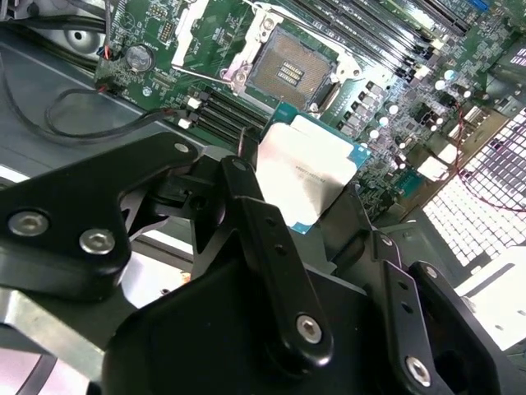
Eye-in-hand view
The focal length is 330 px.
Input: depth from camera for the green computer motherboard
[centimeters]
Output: 27.0 cm.
